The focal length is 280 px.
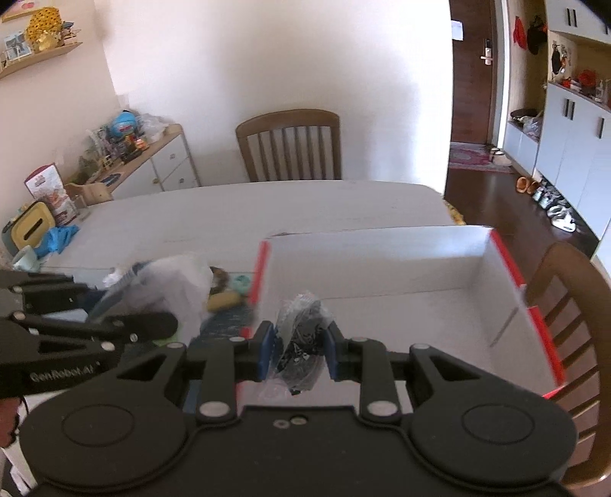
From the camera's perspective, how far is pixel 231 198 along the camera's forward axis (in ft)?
2.055

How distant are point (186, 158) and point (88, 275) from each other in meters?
0.954

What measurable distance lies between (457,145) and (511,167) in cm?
60.2

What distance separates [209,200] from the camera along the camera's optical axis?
2.106 feet

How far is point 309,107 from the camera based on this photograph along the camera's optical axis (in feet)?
3.638

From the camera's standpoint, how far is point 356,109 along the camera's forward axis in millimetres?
1087

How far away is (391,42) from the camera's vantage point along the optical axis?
84.8 centimetres

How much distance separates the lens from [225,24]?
33.64 inches

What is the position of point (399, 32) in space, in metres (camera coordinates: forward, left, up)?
(0.808, -0.397, 0.914)

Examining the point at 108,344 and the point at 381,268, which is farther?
the point at 381,268

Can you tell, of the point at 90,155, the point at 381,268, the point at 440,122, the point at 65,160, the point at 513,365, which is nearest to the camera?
the point at 513,365

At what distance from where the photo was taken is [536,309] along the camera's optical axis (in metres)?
0.193

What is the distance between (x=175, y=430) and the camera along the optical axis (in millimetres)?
46

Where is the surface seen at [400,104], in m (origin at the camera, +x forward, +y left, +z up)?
(1.036, -0.433, 0.674)

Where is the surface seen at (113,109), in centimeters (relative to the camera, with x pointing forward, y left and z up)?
(108.1, 96.7, 78.6)

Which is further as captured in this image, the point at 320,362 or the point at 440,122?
the point at 440,122

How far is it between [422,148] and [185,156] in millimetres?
1147

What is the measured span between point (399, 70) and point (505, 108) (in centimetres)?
198.5

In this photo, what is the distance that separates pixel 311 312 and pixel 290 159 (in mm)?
1206

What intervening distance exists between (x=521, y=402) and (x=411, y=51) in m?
1.267

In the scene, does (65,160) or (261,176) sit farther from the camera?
(261,176)

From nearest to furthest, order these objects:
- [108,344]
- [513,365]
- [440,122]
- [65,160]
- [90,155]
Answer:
[108,344]
[513,365]
[65,160]
[90,155]
[440,122]

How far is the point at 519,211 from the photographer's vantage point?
5.295 feet
